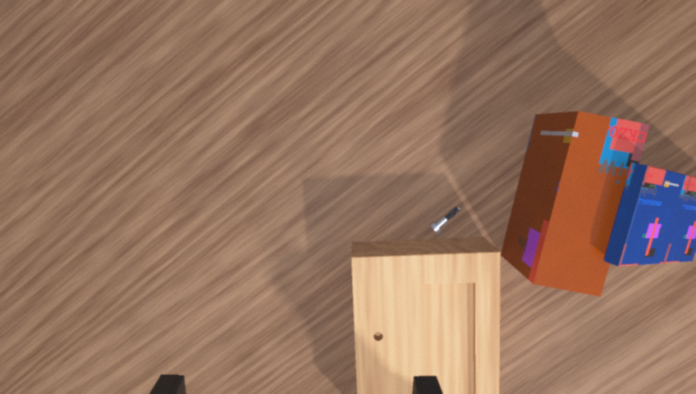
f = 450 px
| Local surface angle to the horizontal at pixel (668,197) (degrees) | 36 |
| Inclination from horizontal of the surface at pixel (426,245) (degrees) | 90 |
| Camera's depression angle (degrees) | 81 |
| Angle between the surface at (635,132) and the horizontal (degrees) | 0 |
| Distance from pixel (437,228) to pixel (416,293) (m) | 0.05 |
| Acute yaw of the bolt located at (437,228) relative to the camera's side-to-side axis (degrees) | 43 |
